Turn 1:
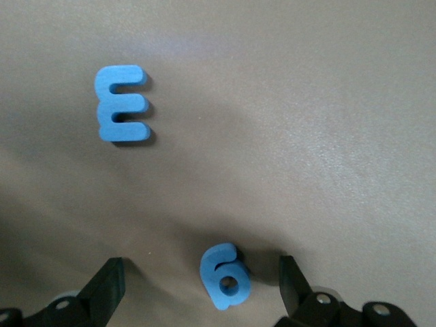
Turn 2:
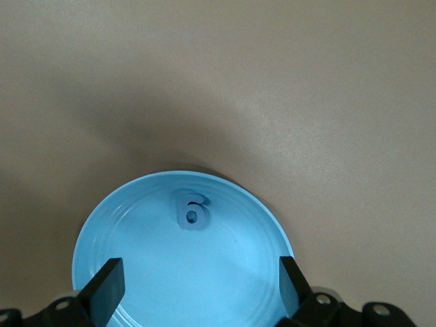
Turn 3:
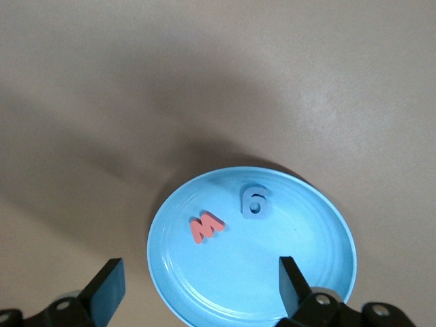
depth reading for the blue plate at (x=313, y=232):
0.251 m.
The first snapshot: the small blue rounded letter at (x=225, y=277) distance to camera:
0.146 m.
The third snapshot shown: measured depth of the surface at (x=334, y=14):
0.206 m.
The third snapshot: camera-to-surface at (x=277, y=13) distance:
0.211 m.
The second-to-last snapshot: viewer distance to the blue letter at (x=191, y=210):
0.233 m.
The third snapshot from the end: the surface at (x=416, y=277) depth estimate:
0.147 m.
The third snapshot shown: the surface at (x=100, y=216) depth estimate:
0.286 m.
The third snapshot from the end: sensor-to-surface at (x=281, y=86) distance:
0.134 m.
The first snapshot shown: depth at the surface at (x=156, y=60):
0.133 m.
